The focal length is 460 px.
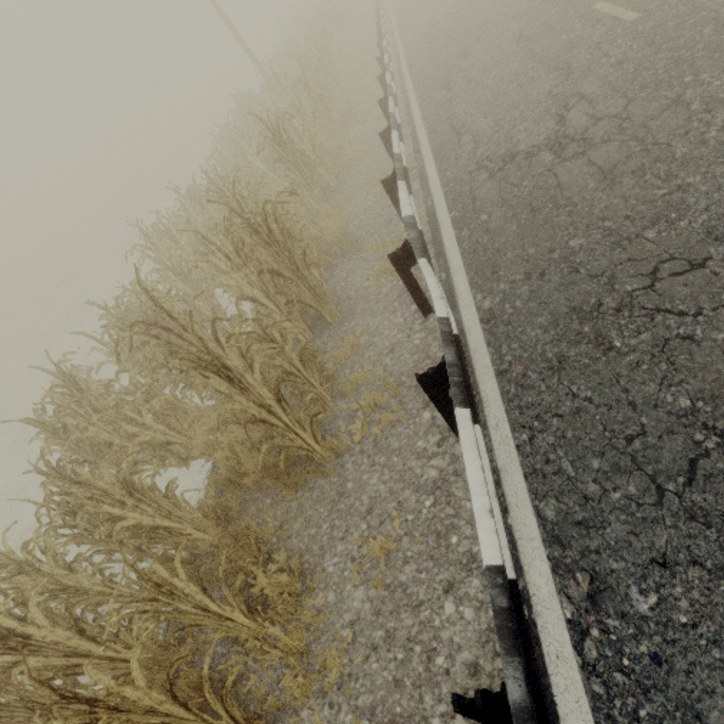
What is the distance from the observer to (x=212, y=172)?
15.4 meters

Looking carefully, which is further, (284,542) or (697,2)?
(697,2)

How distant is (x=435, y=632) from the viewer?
2954 millimetres

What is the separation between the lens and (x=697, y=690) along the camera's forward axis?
1.95 meters

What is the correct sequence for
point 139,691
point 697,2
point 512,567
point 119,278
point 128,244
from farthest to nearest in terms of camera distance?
point 128,244 > point 119,278 > point 697,2 > point 139,691 > point 512,567

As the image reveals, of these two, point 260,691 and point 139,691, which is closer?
point 139,691

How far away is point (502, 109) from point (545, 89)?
70 centimetres

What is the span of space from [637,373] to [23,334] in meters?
25.4

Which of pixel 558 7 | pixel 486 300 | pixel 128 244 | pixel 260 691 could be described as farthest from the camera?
pixel 128 244

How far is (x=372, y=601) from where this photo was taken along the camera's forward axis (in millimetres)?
3356

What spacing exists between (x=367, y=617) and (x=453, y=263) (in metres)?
3.95

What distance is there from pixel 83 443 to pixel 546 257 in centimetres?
649

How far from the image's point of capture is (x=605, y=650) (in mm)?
2254

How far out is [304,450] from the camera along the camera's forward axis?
14.6 ft

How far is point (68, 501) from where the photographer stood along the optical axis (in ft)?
16.5

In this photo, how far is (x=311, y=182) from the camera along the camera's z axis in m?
9.81

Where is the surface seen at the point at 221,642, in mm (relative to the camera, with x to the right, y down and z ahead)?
(-1184, 2402, 3858)

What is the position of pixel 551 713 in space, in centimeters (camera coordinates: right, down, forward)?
(100, 185, 224)

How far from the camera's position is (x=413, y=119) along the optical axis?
10046 mm

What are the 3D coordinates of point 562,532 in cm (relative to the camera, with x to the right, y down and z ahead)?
(128, 109, 277)

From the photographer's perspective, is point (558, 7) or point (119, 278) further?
point (119, 278)

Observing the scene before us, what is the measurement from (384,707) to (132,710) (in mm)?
1477
